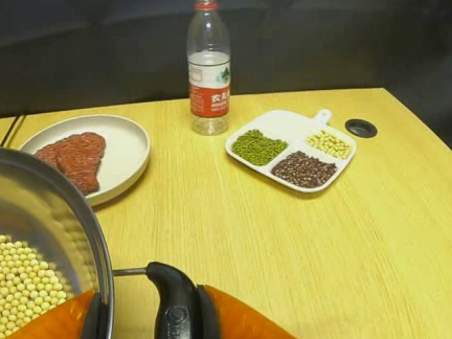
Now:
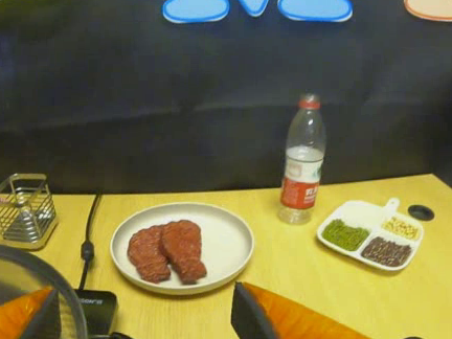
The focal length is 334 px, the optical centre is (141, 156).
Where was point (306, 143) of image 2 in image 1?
[207, 47]
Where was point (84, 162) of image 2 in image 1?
[4, 87]
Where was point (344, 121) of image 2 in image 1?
[266, 27]
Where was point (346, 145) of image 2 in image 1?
[270, 52]
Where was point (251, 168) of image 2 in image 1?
[166, 78]
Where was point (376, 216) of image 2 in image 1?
[301, 128]
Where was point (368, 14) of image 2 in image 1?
out of view
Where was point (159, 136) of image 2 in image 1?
[69, 55]
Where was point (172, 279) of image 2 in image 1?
hidden
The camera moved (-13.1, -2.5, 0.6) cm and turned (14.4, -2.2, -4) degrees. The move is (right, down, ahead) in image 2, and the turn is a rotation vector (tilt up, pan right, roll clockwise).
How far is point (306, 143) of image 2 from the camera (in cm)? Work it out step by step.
Same point in image 1: (207, 47)
Lens distortion: too large to triangulate
Depth by eye ~ 45.3 cm
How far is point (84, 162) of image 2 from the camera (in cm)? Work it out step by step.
Same point in image 1: (4, 87)
Lens distortion: too large to triangulate
Depth by eye ~ 63.4 cm
